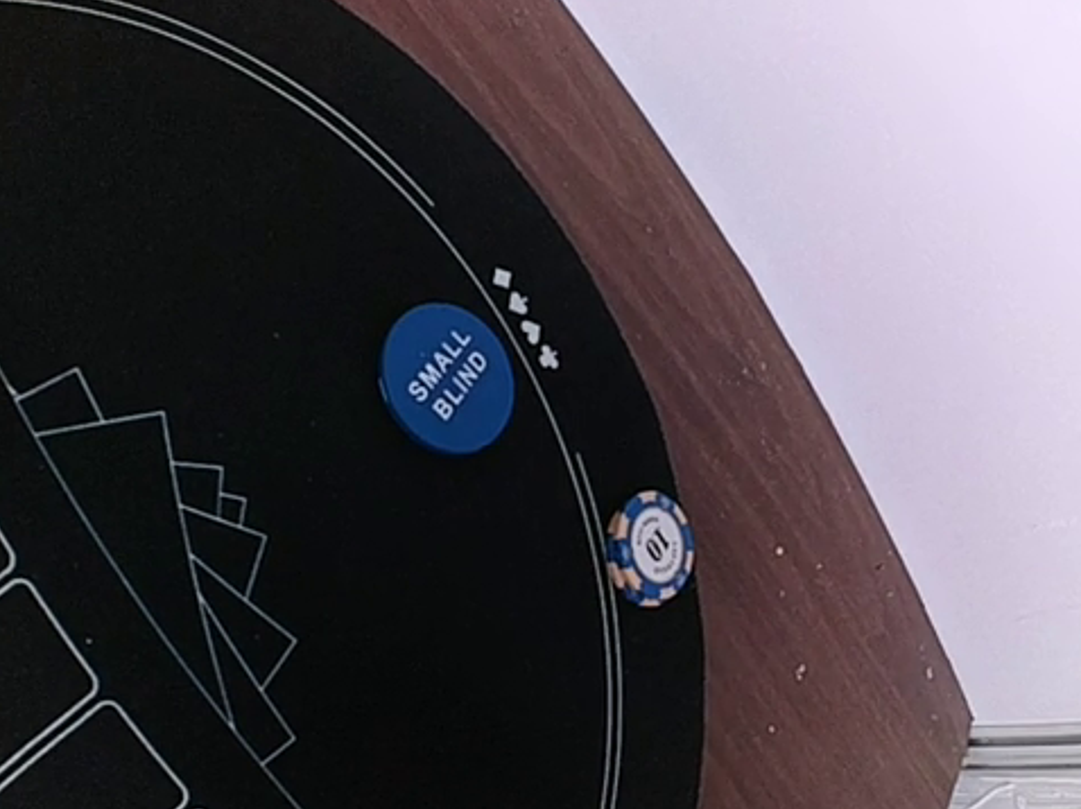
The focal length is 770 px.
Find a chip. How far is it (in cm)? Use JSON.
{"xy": [652, 543], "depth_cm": 27.8}
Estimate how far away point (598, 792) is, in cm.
25.1
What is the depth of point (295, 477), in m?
0.200
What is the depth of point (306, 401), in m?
0.206
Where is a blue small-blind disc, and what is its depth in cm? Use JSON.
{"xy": [446, 376], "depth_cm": 23.5}
